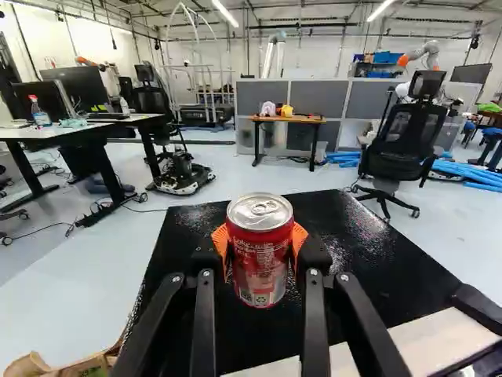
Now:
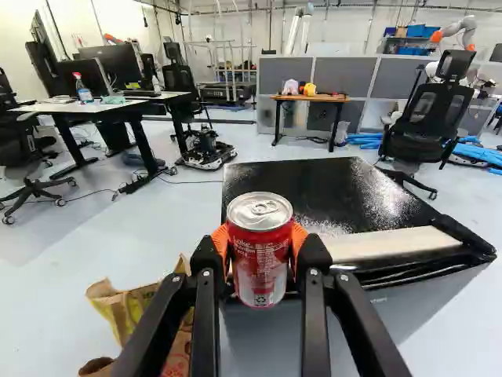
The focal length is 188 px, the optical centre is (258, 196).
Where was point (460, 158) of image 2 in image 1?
[436, 173]
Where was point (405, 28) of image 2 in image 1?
[372, 55]
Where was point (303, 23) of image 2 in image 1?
[278, 50]
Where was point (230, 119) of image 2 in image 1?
[210, 140]
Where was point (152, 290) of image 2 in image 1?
[93, 366]
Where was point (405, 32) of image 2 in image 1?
[373, 58]
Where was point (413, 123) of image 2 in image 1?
[390, 142]
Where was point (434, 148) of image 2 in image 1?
[412, 166]
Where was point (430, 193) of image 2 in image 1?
[412, 211]
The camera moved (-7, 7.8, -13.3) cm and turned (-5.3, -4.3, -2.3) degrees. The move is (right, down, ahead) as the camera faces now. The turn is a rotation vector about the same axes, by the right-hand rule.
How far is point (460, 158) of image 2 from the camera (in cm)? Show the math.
Match in image 1: (436, 173)
Lens distortion: too large to triangulate
Depth by eye ≈ 242.9 cm
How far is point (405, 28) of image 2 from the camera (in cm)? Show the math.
Match in image 1: (372, 55)
Lens distortion: too large to triangulate
Depth by eye ≈ 562.7 cm
